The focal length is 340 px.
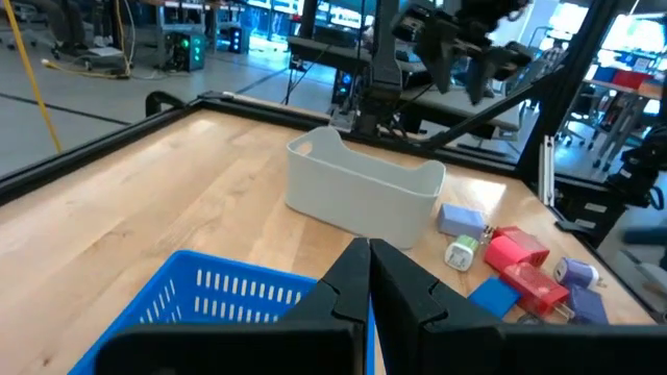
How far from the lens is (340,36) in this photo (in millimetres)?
1108

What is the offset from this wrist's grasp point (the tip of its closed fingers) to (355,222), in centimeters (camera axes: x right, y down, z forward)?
(1.5, 2.1, 32.1)

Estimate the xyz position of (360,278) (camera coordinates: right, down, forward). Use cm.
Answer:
(0.5, 2.0, 7.6)

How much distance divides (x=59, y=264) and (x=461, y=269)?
0.415m

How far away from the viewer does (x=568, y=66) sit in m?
0.654

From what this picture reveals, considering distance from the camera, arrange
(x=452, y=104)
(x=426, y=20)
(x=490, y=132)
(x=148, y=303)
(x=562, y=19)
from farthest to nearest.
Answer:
(x=562, y=19)
(x=452, y=104)
(x=490, y=132)
(x=426, y=20)
(x=148, y=303)

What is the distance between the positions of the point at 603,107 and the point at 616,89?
300mm

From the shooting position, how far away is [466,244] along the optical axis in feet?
1.333

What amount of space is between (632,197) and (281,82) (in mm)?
3424

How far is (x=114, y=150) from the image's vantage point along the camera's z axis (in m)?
0.506

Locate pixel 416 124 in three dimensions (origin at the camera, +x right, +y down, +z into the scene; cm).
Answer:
(26.1, -21.6, 110.0)

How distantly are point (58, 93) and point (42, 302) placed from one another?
3334 millimetres

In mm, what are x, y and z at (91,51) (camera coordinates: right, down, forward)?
(-2399, -1364, 3268)

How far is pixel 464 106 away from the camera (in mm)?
1048

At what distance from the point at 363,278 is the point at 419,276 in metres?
0.013

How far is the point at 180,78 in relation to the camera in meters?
3.378

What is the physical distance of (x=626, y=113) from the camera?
330.3 centimetres

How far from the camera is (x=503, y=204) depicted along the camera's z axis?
61.7cm

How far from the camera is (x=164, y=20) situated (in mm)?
3463

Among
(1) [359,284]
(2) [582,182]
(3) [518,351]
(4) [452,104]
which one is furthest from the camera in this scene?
(4) [452,104]

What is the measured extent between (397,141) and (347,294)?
28.15 inches

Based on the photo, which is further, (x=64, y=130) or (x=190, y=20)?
(x=190, y=20)

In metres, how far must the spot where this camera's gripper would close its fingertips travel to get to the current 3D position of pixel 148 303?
0.188

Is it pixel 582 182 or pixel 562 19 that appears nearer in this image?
pixel 582 182

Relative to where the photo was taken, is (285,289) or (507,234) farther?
(507,234)

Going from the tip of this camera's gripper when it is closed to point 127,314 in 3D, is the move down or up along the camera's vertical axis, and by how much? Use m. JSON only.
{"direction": "down", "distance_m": 0.057}

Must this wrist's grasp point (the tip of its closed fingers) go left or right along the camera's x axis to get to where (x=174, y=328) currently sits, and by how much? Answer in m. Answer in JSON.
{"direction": "left", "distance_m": 0.027}
